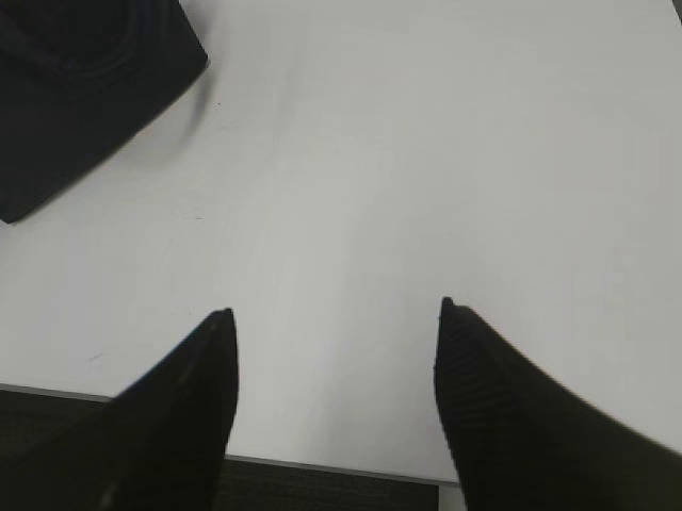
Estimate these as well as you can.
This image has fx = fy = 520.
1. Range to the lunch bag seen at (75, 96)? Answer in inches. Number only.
14.9
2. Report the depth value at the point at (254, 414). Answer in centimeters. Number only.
32.8
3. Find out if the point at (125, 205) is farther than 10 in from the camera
yes
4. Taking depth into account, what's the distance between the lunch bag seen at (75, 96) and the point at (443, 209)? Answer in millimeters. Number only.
286
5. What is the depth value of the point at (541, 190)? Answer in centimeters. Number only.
42.6
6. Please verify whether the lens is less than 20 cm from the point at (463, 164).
no
